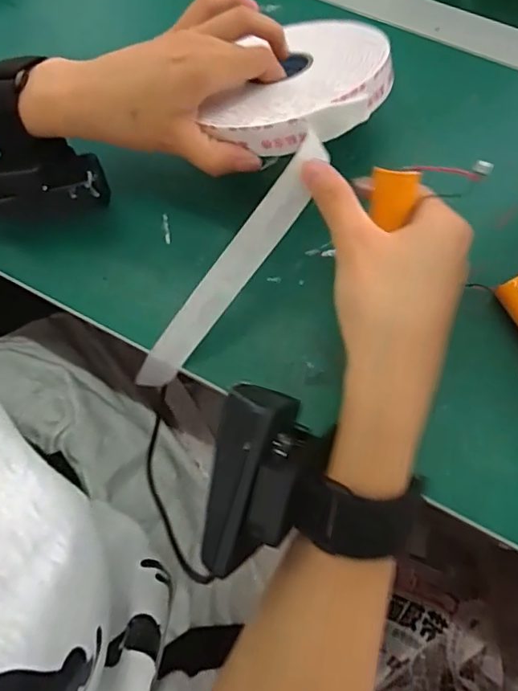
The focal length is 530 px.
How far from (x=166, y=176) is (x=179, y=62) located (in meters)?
0.096

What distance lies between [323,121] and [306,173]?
3.6cm

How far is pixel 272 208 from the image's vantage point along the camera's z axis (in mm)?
257

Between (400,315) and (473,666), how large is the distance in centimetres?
63.2

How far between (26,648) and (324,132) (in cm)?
23.6

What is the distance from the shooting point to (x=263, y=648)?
0.254m

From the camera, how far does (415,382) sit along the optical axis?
215 millimetres

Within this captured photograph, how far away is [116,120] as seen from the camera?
0.886ft

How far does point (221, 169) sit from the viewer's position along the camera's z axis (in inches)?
10.90

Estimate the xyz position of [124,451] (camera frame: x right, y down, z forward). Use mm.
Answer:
(-94, 68, 420)

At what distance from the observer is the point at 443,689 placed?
689mm

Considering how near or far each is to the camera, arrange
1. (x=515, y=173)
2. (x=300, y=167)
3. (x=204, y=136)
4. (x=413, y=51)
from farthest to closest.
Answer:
1. (x=413, y=51)
2. (x=515, y=173)
3. (x=204, y=136)
4. (x=300, y=167)

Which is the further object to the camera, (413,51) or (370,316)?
(413,51)

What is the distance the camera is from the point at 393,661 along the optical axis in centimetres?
64.2

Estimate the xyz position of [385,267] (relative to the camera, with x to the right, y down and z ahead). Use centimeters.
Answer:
(5.4, -3.5, 21.6)

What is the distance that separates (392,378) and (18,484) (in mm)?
158

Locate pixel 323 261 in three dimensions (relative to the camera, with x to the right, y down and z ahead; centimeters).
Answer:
(4.1, -5.6, 32.4)

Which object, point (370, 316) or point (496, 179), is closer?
point (370, 316)

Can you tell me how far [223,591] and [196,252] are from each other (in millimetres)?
255

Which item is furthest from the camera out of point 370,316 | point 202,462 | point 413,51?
point 202,462

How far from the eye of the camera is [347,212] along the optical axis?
0.745 ft

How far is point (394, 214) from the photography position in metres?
0.246

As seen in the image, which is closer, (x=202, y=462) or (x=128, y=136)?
(x=128, y=136)
